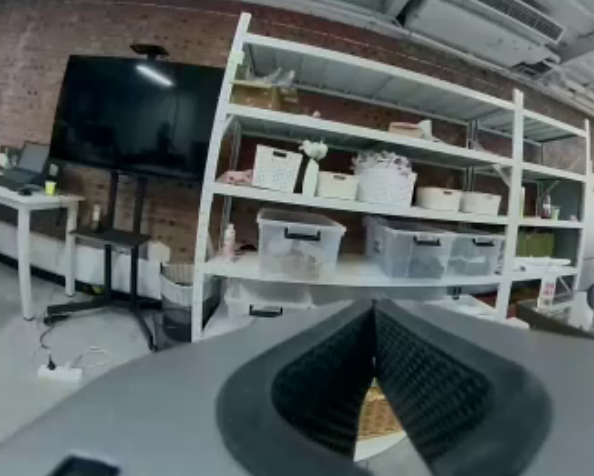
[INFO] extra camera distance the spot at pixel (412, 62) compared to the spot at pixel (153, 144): 0.36 m
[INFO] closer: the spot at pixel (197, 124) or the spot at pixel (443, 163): the spot at pixel (197, 124)
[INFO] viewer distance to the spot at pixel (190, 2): 1.75 m
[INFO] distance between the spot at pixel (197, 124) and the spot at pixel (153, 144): 0.30 m
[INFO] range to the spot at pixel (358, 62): 1.33 m
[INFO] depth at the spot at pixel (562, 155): 2.20 m
